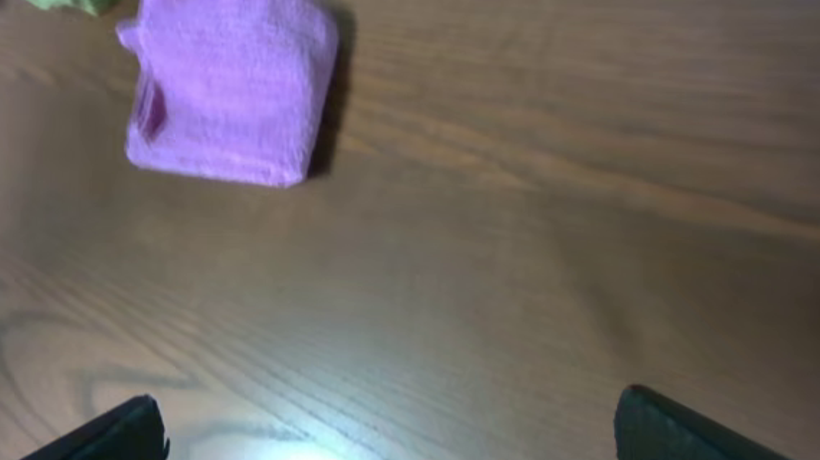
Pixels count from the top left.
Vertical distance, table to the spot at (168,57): 5 centimetres
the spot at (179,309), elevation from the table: 0 centimetres
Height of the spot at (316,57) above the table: 3 centimetres
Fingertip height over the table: 17 centimetres
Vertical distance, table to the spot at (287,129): 3 centimetres
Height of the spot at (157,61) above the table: 5 centimetres
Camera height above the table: 26 centimetres
